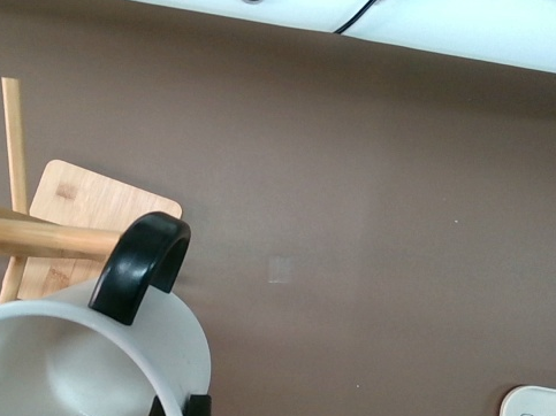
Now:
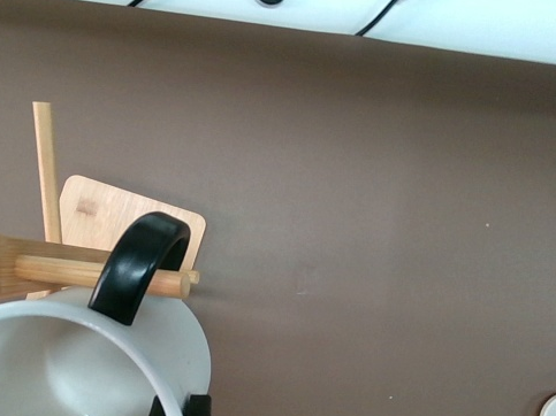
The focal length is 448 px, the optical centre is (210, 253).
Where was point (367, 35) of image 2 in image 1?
[345, 33]
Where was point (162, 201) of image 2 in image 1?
[140, 188]
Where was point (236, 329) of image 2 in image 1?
[209, 315]
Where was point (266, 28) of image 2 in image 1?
[248, 23]
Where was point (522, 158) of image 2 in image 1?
[491, 157]
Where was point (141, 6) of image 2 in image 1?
out of view
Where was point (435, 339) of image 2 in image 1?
[403, 331]
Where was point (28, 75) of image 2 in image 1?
[12, 60]
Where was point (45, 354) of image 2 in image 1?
moved
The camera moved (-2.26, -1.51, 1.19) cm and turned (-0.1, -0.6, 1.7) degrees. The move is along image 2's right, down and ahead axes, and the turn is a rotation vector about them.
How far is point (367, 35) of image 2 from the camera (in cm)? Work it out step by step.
Match in image 1: (345, 33)
Lens distortion: small
Without the rotation = (345, 33) rotated by (0.1, 0.6, -1.7) degrees = (344, 27)
Shift in x = 344 - 367 = -23 px
Pixels from centre = 344 - 210 = 134 px
Depth = (focal length × move right - pixels from centre × move ahead) / shift = (448 × (-2.26) - 134 × 1.19) / (-23) = (-1012.48 - 159.46) / (-23) = -1171.94 / (-23) = 51.0 cm
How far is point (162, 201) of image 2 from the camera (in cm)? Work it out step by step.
Match in image 1: (140, 188)
Lens distortion: small
Without the rotation = (140, 188) rotated by (0.1, 0.6, -1.7) degrees = (143, 189)
Shift in x = 143 - 162 = -19 px
Pixels from centre = 143 - 210 = -67 px
Depth = (focal length × move right - pixels from centre × move ahead) / shift = (448 × (-2.26) - (-67) × 1.19) / (-19) = (-1012.48 - (-79.73)) / (-19) = -932.75 / (-19) = 49.1 cm
